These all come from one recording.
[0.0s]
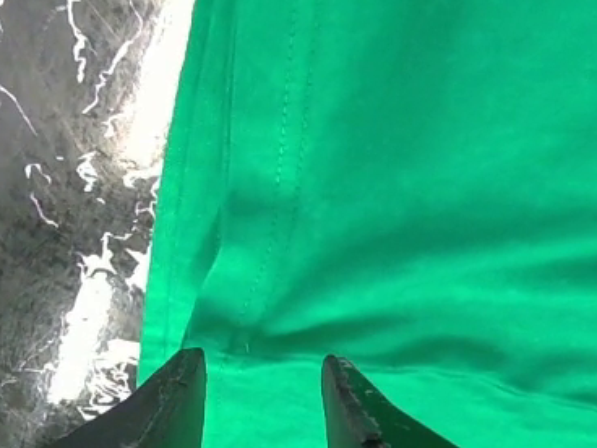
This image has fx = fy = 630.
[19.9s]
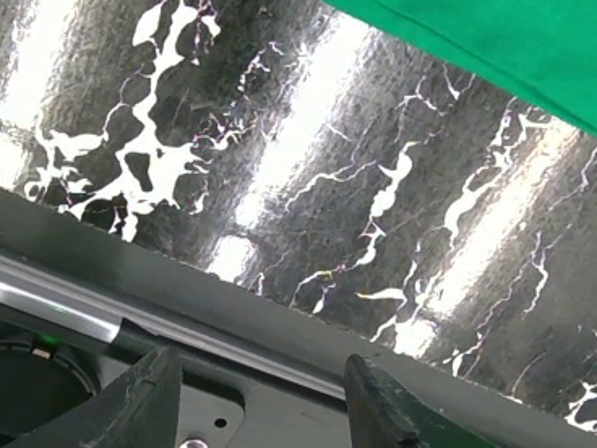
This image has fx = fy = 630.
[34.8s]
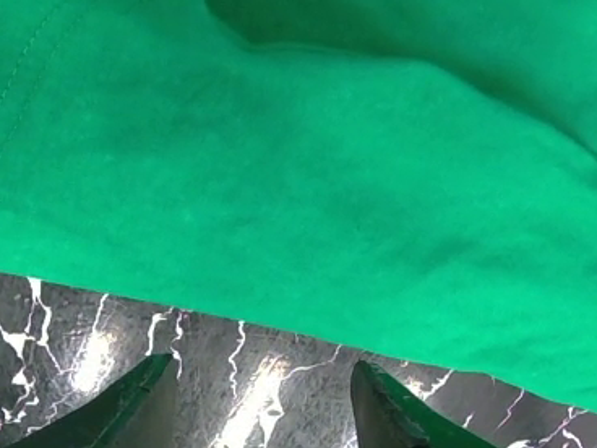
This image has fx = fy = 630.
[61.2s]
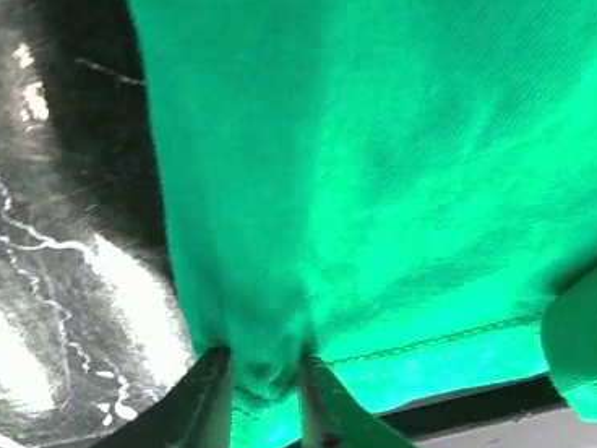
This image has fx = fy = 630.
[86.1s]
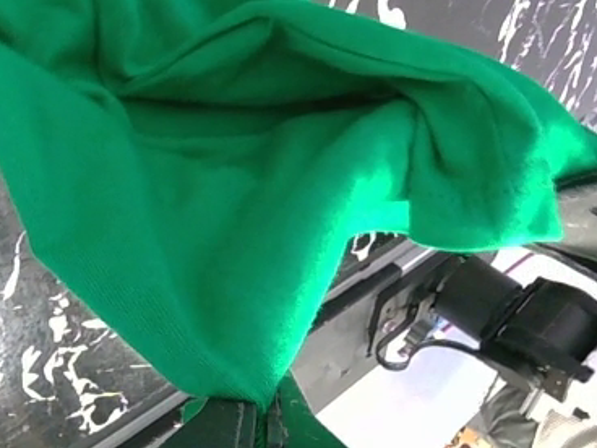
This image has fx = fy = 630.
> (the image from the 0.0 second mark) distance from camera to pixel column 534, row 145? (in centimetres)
17.1
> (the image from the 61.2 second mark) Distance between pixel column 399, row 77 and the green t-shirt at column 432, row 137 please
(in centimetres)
1.3
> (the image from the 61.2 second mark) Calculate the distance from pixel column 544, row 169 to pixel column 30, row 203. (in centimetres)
9.1
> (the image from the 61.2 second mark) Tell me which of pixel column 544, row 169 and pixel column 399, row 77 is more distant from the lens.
pixel column 544, row 169
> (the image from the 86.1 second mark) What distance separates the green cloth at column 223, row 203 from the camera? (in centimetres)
17.4
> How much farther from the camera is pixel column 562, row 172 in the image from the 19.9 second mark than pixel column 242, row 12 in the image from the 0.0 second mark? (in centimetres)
11.4
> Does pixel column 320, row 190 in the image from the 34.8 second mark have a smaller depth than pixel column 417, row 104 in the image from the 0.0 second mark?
no
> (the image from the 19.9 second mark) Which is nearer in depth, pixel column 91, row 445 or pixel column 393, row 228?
pixel column 91, row 445
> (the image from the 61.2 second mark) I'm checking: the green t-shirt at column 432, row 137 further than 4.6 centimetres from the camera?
yes
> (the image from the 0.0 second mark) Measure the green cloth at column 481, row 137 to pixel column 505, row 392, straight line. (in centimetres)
9.6
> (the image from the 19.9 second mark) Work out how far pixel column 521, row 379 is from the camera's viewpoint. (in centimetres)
32.2
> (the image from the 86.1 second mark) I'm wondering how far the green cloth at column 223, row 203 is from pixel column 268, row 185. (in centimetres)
1.3
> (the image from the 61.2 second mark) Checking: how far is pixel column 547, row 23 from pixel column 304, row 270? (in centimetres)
6.1
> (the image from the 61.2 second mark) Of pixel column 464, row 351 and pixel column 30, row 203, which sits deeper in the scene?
pixel column 464, row 351
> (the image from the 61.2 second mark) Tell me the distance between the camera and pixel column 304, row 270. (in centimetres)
12.5
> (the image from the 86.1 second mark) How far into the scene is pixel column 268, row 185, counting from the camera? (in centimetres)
17.4
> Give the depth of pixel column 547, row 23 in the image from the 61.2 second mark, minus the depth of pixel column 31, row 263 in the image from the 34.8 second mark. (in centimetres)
-9.7
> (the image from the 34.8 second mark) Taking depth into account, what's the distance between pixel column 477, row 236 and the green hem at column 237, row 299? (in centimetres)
8.7
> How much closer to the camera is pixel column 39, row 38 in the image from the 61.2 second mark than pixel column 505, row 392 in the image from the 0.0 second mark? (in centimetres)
12.7
